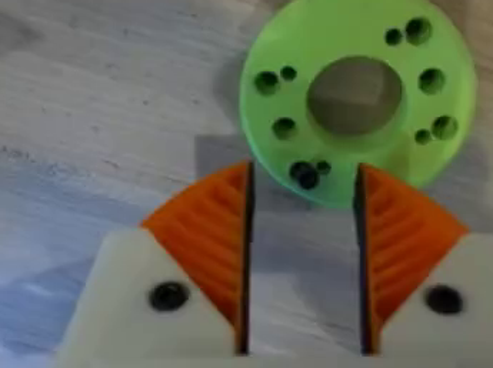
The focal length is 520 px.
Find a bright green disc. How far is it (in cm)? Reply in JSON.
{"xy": [363, 19], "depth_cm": 18.4}
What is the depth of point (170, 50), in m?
0.211
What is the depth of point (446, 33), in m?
0.186
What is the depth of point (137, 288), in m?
0.145
